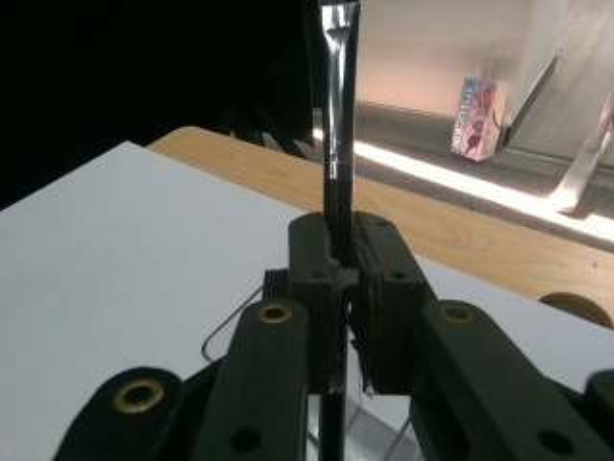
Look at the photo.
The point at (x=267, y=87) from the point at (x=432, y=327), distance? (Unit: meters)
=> Roughly 1.49m.
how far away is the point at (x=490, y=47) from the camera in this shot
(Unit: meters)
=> Roughly 1.43m.
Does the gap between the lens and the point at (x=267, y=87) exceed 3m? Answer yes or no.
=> No.
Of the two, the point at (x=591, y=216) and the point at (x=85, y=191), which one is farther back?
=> The point at (x=591, y=216).
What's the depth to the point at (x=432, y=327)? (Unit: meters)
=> Roughly 0.07m.
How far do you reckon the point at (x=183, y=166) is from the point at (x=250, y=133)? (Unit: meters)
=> Roughly 1.11m.
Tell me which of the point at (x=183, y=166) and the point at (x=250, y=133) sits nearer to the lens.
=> The point at (x=183, y=166).
